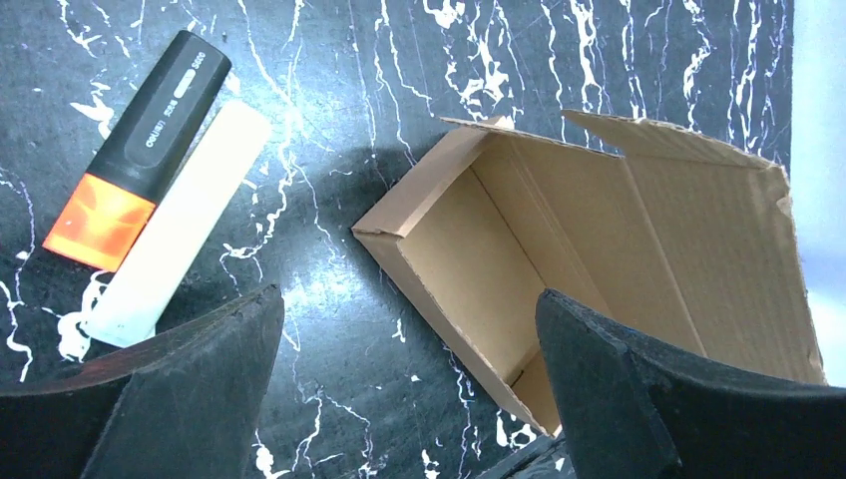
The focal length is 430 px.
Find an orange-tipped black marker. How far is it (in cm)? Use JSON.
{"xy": [119, 194], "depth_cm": 17.1}
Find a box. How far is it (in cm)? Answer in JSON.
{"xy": [709, 237], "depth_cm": 13.6}
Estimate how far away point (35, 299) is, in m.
0.17
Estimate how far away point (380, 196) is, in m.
0.25
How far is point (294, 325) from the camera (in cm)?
23.1
